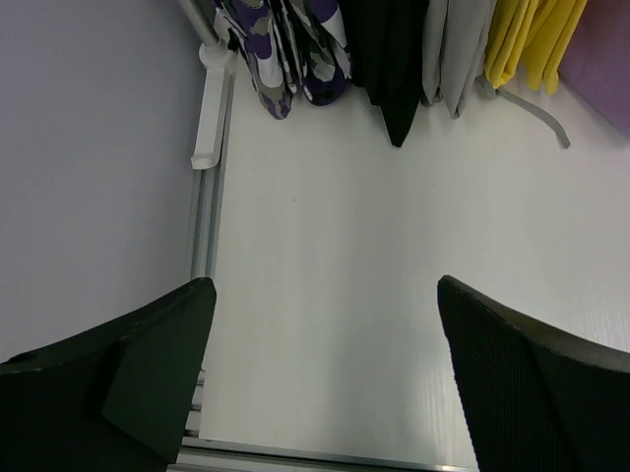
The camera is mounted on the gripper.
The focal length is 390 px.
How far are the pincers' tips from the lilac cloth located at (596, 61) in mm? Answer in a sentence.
From the end effector fingertips to the lilac cloth located at (596, 61) it is 417 mm.
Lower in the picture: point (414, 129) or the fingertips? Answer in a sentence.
In the picture, the fingertips appear lower than point (414, 129).
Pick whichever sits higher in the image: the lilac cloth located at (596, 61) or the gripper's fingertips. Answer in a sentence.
The lilac cloth located at (596, 61) is higher in the image.
